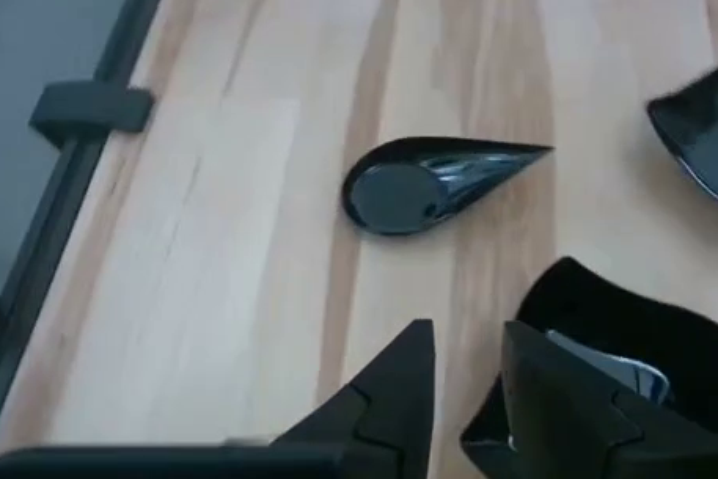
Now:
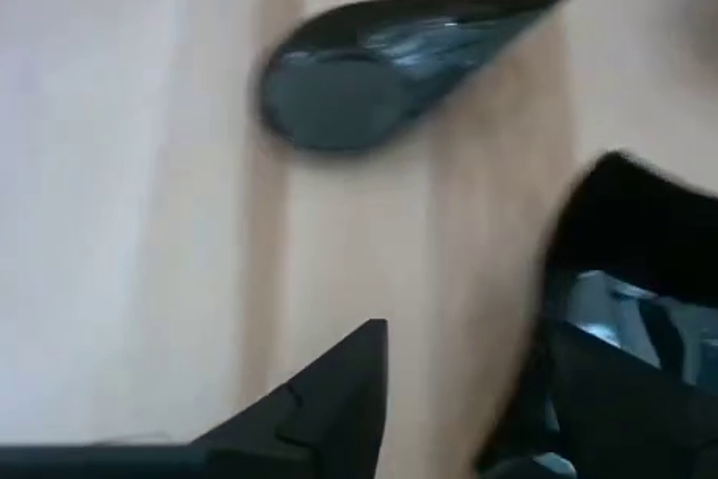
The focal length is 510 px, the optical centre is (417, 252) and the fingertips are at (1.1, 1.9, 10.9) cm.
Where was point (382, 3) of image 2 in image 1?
[432, 139]
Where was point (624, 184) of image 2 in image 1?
[573, 277]
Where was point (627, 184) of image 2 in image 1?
[575, 277]
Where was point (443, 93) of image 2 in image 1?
[467, 204]
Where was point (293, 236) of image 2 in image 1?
[359, 290]
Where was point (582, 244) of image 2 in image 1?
[544, 312]
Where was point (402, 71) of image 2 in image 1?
[443, 185]
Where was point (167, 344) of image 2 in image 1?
[272, 354]
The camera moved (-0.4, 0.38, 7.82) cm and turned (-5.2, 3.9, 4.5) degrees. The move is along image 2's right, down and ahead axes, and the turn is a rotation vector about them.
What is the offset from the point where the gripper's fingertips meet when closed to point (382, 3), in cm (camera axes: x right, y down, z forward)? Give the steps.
In image 1: (432, 139)
Lens distortion: small
With the camera's turn undone = (432, 139) rotated by (5.2, -3.9, -4.5) degrees = (386, 90)
Shift in y = 90 - 3 = 87 px
Pixels from centre = 90 - 252 = -162 px
Depth = (focal length · move down - pixels from centre · move ahead) / shift = (510 · 0.38 - (-162) · 7.82) / 87 = (193.8 - (-1266.84)) / 87 = 1460.64 / 87 = 16.8 cm
Right of the camera = (x - centre x) · depth / focal length = (382 - 417) · 16.8 / 510 = -1.2 cm
Down from the camera = (y - centre y) · depth / focal length = (3 - 252) · 16.8 / 510 = -8.2 cm
Offset = (right, down, depth) - fingertips = (-1.2, -8.2, 16.8) - (1.1, 1.9, 10.9) = (-2.3, -10.1, 5.9) cm
Between the fingers? no
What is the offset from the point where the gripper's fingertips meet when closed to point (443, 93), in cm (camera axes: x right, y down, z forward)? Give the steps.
In image 1: (467, 204)
Lens distortion: small
With the camera's turn undone = (467, 204) rotated by (5.2, -3.9, -4.5) degrees = (427, 155)
Shift in y = 155 - 93 = 62 px
Pixels from centre = 155 - 252 = -97 px
Depth = (focal length · move down - pixels from centre · move ahead) / shift = (510 · 0.38 - (-97) · 7.82) / 62 = (193.8 - (-758.54)) / 62 = 952.34 / 62 = 15.4 cm
Right of the camera = (x - centre x) · depth / focal length = (443 - 417) · 15.4 / 510 = 0.8 cm
Down from the camera = (y - centre y) · depth / focal length = (93 - 252) · 15.4 / 510 = -4.8 cm
Offset = (right, down, depth) - fingertips = (0.8, -4.8, 15.4) - (1.1, 1.9, 10.9) = (-0.3, -6.7, 4.5) cm
Between the fingers? no
